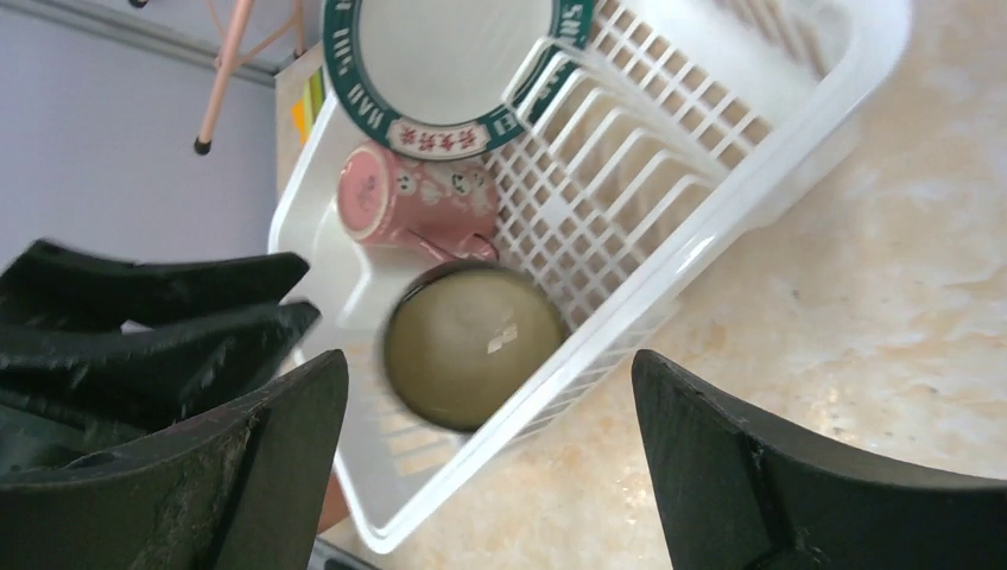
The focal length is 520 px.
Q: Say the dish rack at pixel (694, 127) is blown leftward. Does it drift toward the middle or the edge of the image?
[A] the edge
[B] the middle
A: [B]
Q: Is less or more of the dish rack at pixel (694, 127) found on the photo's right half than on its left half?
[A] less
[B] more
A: [B]
